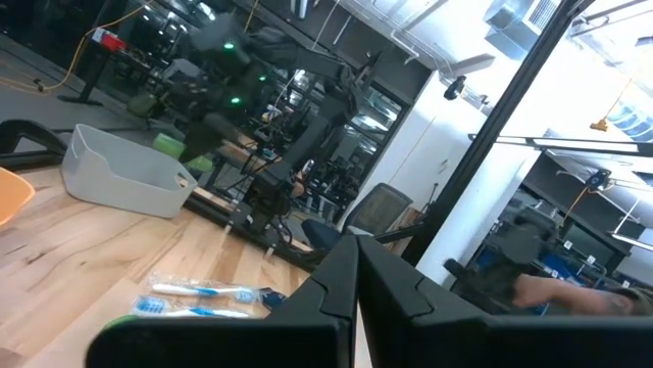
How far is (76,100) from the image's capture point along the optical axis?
391.6 centimetres

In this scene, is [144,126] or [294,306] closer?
[294,306]

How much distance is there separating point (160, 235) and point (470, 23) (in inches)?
151.01

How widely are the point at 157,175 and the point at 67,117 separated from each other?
139.90 inches

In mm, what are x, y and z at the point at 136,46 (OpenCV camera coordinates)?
(-2343, -1716, 3990)

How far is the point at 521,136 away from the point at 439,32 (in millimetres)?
1538

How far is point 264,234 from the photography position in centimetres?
76.2

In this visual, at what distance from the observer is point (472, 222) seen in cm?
416.0

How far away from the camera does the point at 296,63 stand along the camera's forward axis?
1.961 feet

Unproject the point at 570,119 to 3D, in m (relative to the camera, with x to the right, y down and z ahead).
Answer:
(2.418, -0.682, 3.263)

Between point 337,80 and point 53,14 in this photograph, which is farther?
point 53,14

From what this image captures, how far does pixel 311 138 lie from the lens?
2.498ft

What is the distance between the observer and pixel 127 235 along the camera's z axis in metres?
0.495

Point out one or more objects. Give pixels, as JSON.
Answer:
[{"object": "grey bin", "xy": [129, 175]}]

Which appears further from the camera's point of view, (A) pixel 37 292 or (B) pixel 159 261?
(B) pixel 159 261

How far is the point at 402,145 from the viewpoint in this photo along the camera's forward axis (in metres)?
4.577

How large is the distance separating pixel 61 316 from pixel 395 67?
15.516ft

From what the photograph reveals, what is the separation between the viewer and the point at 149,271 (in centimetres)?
44.8
